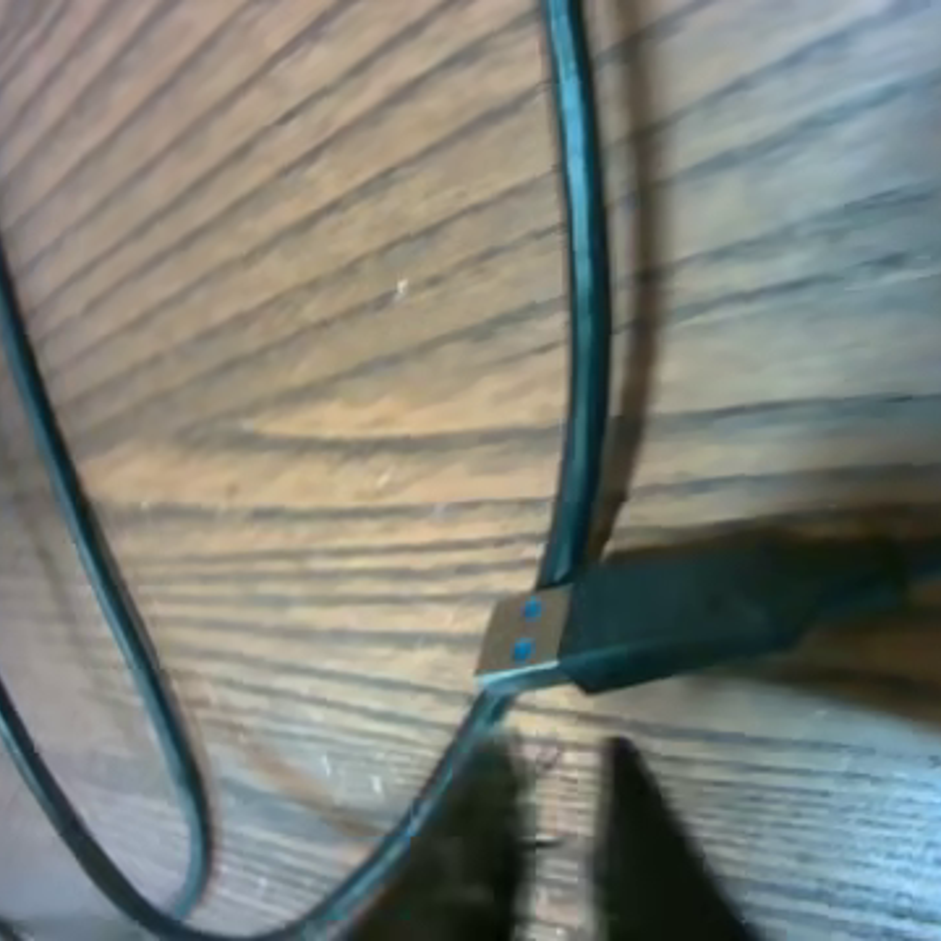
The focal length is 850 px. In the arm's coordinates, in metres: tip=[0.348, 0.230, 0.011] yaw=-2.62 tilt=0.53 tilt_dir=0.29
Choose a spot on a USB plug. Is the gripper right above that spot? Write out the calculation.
USB plug: at (657, 623)
Going straight down, the gripper lands at: (648, 689)
Error right in the image ≈ 0.008 m
Error up in the image ≈ 0.020 m
Image right, in the arm's axes = (cos(yaw), sin(yaw)) = (cos(-2.62), sin(-2.62)) = (-0.867, -0.498)
Image up, in the arm's axes = (-sin(yaw), cos(yaw)) = (0.498, -0.867)
Move = error right × image right + error up × image up = 0.008 × (-0.867, -0.498) + 0.020 × (0.498, -0.867) = (0.003, -0.021) m
Goal = tip + move = (0.348, 0.230) + (0.003, -0.021) = (0.351, 0.209) m
Length of the move = √(0.003² + (-0.021)²) = 0.021 m
Lined up (within 0.02 m)? 0.021 ≥ 0.02, so no
